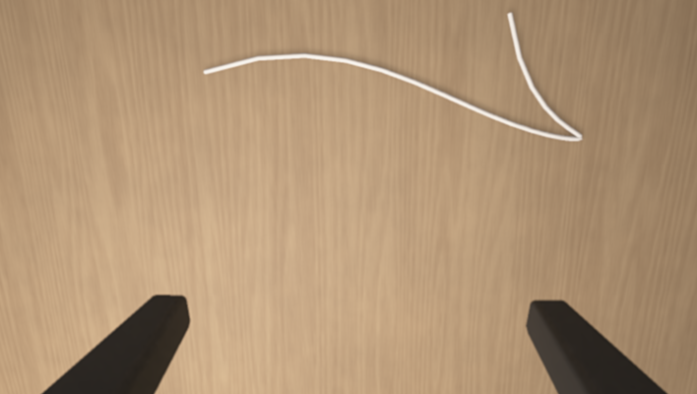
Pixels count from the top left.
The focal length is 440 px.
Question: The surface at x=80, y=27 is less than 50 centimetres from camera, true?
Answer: yes

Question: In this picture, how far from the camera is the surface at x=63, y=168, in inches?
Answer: Depth: 13.9 inches.

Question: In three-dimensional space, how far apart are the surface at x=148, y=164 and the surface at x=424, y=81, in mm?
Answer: About 223 millimetres.

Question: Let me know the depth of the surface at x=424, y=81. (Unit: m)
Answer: That's 0.313 metres.

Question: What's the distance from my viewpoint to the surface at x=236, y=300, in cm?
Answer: The surface at x=236, y=300 sits about 37.3 centimetres away.

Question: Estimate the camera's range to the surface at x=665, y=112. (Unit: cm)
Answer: It's 30.7 centimetres away.

